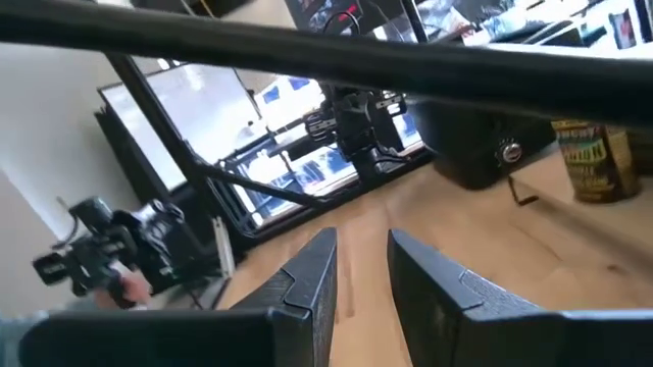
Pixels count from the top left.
Measured from the camera, the spot at pixel (137, 135) is 2430 millimeters away.
Measured from the camera, the spot at pixel (207, 172) is 759 millimeters away.
Measured from the camera, the spot at pixel (563, 169) is 374 millimeters away.
Measured from the camera, the spot at pixel (555, 189) is 350 millimeters away.
Measured from the camera, the spot at pixel (14, 75) is 2145 millimeters away.
Measured from the camera, the spot at pixel (148, 279) is 848 millimeters away.
The spot at pixel (148, 279) lies at a distance from the spot at pixel (495, 264) of about 830 millimeters.
